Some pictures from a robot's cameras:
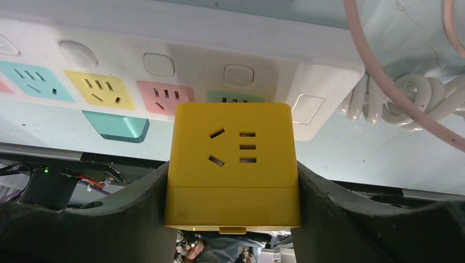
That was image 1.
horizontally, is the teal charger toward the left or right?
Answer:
Left.
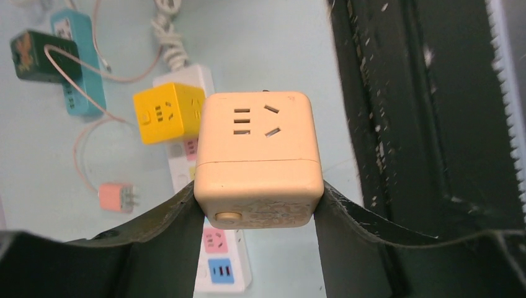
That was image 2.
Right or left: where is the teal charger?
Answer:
Left.
